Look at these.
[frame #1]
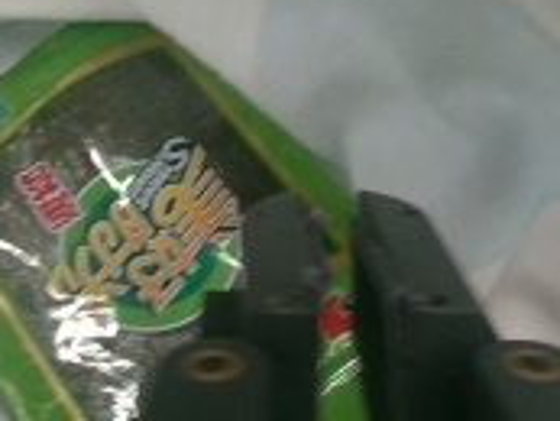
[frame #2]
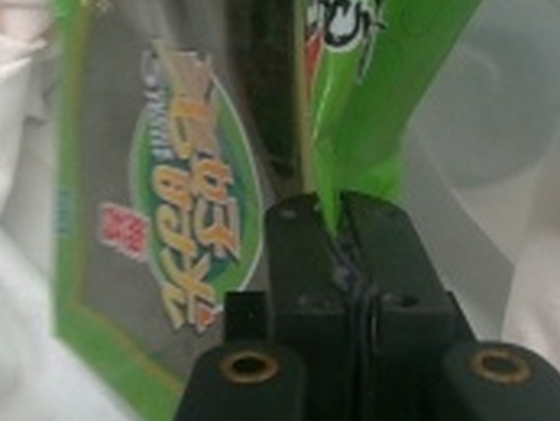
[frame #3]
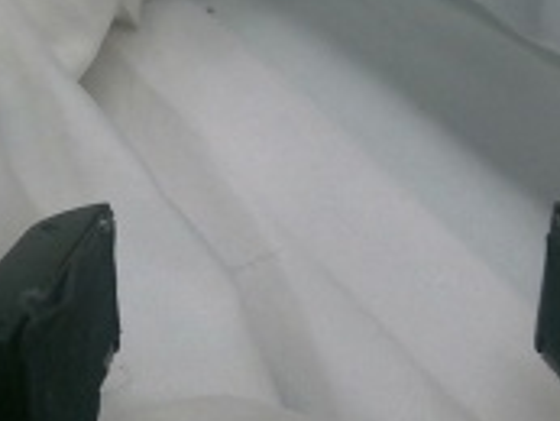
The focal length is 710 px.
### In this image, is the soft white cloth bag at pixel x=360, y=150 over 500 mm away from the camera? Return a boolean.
False

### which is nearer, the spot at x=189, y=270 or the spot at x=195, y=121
spot at x=189, y=270

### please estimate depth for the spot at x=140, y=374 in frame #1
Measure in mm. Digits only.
179

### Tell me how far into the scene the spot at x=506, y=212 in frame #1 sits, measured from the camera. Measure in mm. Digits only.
155

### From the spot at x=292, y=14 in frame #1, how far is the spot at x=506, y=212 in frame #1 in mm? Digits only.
71

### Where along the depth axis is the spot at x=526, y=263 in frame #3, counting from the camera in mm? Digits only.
198

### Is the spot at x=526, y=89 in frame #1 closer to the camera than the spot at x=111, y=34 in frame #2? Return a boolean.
True

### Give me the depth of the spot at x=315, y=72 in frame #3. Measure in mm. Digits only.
241

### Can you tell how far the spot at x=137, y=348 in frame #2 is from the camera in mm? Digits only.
171

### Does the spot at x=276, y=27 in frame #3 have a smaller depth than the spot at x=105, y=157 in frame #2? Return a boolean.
False

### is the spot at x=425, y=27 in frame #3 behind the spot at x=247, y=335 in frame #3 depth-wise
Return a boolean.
True

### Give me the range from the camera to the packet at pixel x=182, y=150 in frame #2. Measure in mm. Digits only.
141

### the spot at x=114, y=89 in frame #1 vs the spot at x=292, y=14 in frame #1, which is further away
spot at x=114, y=89 in frame #1

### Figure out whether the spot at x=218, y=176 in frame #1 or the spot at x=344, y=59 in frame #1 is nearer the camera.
spot at x=344, y=59 in frame #1

